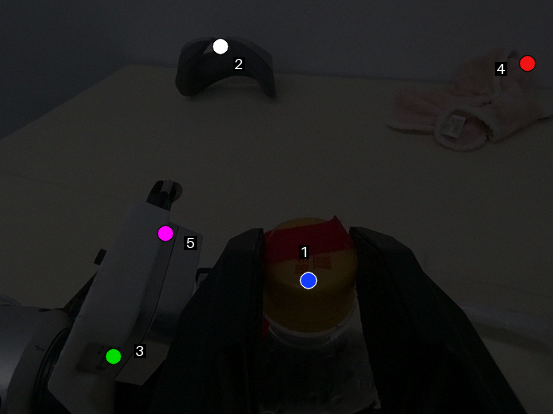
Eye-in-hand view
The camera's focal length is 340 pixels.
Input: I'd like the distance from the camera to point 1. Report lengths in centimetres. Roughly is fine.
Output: 9 centimetres
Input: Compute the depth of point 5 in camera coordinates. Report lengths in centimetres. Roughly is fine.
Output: 11 centimetres
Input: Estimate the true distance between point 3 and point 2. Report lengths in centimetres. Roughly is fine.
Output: 58 centimetres
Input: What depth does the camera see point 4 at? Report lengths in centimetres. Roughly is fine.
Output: 49 centimetres
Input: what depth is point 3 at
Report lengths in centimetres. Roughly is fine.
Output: 10 centimetres
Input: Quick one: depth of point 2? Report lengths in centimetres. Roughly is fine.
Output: 58 centimetres
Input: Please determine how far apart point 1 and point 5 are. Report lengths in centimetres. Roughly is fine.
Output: 5 centimetres
